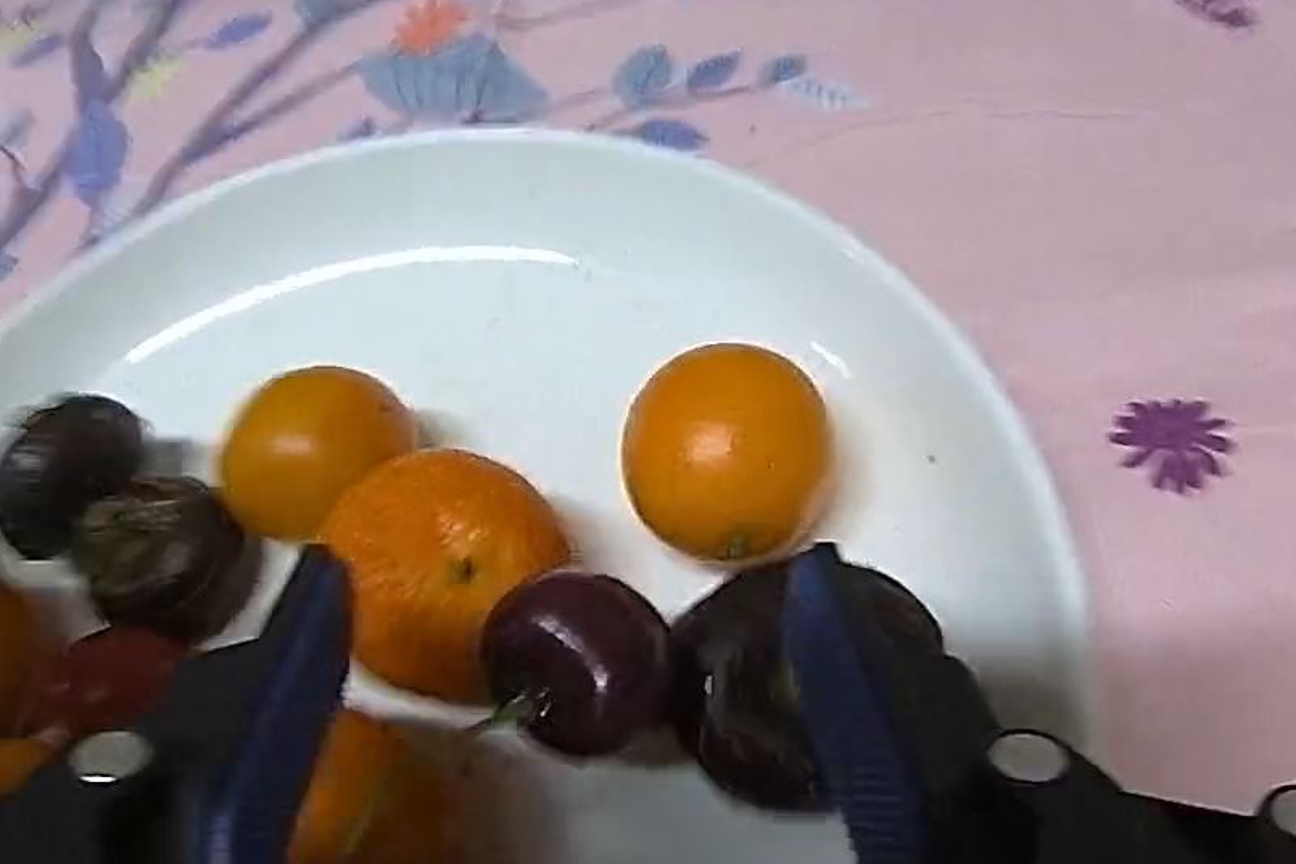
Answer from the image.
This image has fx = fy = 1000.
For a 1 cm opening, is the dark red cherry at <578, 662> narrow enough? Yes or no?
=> No
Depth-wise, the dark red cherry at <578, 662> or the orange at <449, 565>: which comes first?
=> The dark red cherry
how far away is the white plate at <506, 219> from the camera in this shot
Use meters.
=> 0.229 m
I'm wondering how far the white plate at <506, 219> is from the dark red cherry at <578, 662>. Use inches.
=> 4.8 in
